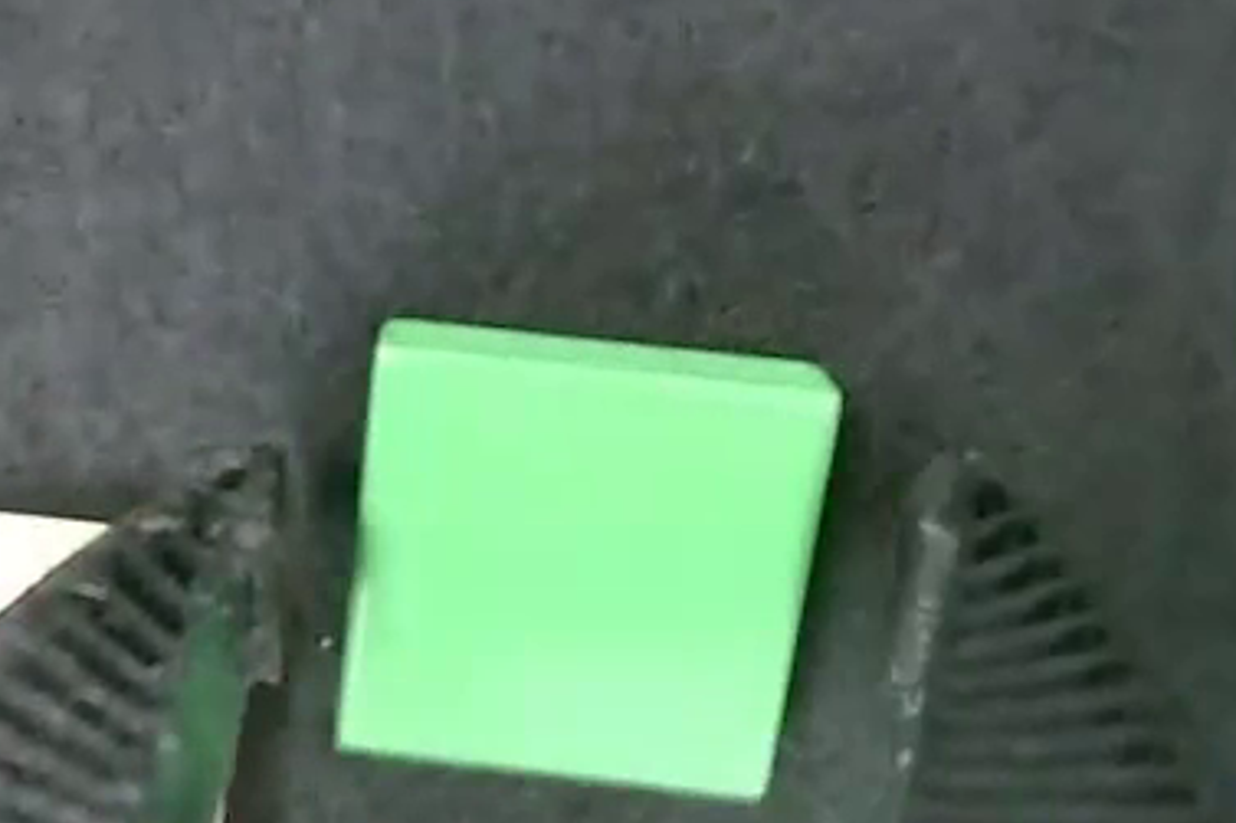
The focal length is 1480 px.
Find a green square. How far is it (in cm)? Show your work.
Pixel: (591, 513)
Edges: (362, 534), (805, 584)
Span in the image = sqrt((805 - 362)^2 + (584 - 534)^2) = 446 px
Actual span: about 3.6 cm
Distance from the camera = focal length * actual span / span in the image = 1480 * 3.6 / 446 = 11.9 cm
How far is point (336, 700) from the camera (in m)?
0.13
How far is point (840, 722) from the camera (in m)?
0.13
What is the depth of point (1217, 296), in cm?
12.0
